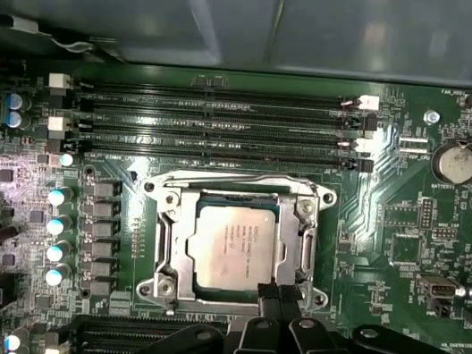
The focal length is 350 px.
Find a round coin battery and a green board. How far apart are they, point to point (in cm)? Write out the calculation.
Round coin battery: pixel (454, 162), depth ~ 18.3 cm
Green board: pixel (400, 239), depth ~ 19.1 cm
Offset in the image plane ~ 4.9 cm
Depth offset = 19.1 - 18.3 = 0.8 cm
Distance = sqrt(offset in the image plane**2 + depth offset**2) = sqrt(4.9**2 + 0.8**2) = 5.0 cm
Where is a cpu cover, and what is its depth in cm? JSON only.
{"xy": [172, 242], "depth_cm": 18.1}
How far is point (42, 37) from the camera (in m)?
0.151
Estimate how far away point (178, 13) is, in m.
0.117
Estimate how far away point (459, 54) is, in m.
0.134
